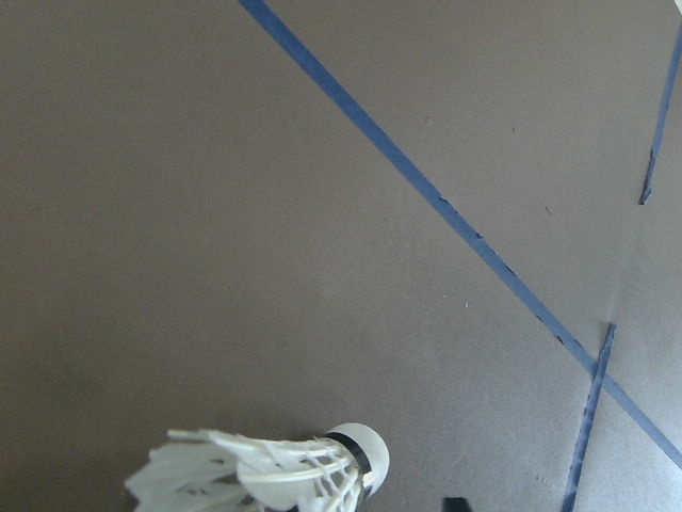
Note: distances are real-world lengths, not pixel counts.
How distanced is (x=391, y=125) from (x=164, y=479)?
184 millimetres

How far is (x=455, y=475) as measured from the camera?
9.51 inches

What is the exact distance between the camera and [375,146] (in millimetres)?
242

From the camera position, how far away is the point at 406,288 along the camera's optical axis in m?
0.241

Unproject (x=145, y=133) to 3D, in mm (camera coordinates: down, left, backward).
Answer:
(-47, 70, -179)

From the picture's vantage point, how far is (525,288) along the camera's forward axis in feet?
0.969

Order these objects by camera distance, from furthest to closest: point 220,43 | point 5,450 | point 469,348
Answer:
1. point 469,348
2. point 220,43
3. point 5,450

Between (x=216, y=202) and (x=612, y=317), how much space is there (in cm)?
29.0

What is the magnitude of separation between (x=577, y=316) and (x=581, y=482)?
0.100 meters

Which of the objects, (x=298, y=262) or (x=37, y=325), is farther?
(x=298, y=262)

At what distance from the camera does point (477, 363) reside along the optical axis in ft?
0.861

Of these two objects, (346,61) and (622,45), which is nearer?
(346,61)

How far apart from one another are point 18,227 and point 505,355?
0.234m

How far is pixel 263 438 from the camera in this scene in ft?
0.617

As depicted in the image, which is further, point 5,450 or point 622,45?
point 622,45

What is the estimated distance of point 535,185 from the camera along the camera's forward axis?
0.317m

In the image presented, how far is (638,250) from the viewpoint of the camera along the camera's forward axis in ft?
1.265

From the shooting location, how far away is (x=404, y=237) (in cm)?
24.5

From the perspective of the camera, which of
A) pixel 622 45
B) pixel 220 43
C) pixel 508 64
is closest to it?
pixel 220 43

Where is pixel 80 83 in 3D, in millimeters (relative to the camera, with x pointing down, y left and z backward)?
(-61, 87, -169)

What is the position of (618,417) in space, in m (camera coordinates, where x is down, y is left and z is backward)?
(0.101, -0.186, -0.334)

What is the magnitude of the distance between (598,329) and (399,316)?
0.177 metres

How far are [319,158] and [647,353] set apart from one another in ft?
0.990
